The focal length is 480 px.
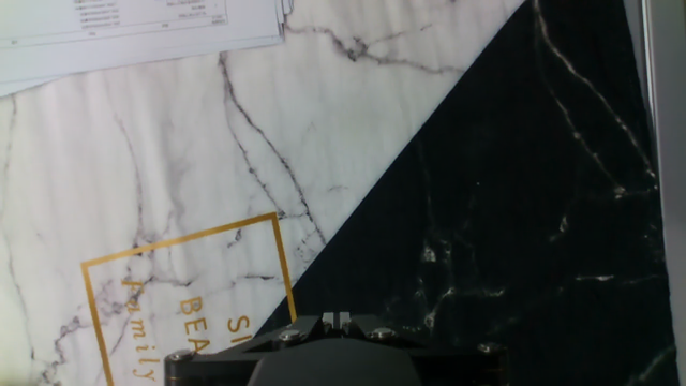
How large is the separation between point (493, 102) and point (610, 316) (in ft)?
0.693

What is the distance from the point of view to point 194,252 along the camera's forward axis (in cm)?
41.5

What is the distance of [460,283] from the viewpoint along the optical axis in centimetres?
41.9

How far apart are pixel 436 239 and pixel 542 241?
0.298 ft

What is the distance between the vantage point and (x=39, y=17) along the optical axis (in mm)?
396

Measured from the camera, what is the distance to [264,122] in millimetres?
408

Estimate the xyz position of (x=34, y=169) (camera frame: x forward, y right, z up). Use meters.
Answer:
(0.408, -0.261, 0.015)

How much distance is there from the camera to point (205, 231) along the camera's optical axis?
1.358 ft

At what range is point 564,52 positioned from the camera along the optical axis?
1.330ft

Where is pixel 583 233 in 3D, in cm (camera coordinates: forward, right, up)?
(41.6, 20.3, -3.8)

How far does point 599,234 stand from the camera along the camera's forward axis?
416mm

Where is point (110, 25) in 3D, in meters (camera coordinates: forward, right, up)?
(0.399, -0.193, 0.134)

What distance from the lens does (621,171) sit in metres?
0.412

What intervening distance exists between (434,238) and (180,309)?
227 millimetres

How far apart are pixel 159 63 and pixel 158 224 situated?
0.441 feet

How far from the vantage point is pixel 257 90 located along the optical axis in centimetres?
40.6

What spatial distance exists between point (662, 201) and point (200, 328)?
410 mm

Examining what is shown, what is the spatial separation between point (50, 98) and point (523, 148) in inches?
15.66
